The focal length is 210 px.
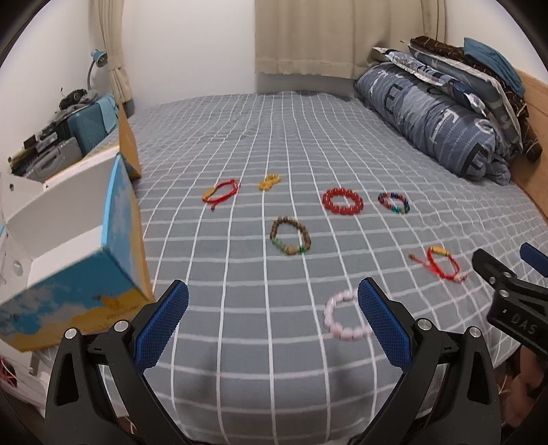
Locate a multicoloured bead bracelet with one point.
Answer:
(394, 203)

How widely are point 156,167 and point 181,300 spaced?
528mm

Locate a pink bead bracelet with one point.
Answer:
(344, 317)

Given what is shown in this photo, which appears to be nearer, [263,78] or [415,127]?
[415,127]

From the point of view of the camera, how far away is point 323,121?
0.806m

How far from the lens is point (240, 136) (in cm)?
65.9

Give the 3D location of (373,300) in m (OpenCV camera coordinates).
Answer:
(0.050, 0.037, 0.090)

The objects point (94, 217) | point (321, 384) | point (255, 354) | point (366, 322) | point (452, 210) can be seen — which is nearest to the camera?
point (321, 384)

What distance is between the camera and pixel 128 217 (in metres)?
0.244

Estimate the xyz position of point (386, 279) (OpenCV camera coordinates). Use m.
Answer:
(0.148, 0.071, 0.237)

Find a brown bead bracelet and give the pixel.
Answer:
(290, 236)

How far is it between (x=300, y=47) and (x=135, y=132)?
93.4cm

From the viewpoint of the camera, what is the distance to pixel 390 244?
0.280m

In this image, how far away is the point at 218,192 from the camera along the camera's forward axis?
0.388 meters

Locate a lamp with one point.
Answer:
[100, 58]

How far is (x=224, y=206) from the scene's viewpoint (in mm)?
350

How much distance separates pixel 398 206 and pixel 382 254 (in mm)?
141

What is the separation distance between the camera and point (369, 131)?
2.415 feet

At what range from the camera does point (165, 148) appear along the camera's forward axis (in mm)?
627

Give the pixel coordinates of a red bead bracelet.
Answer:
(343, 201)

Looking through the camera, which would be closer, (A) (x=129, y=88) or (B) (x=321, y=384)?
(B) (x=321, y=384)

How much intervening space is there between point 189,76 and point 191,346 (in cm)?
134.1
